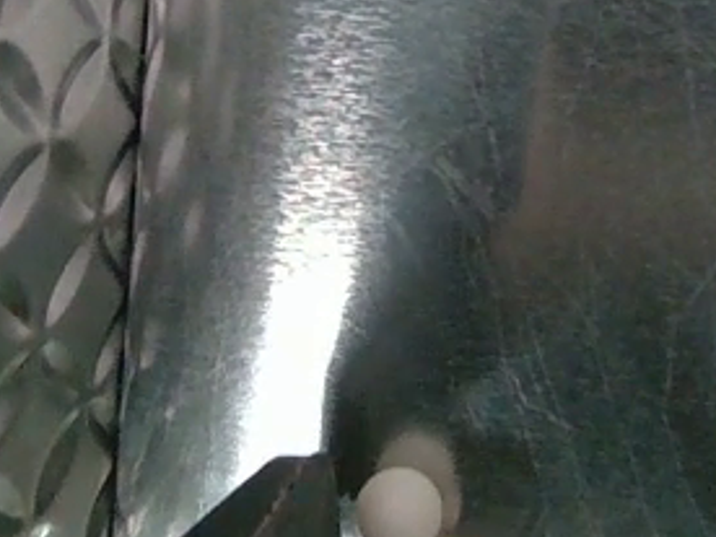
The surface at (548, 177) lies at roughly 94 mm from the camera.
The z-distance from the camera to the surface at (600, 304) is 95 mm.
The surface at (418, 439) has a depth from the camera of 103 mm.
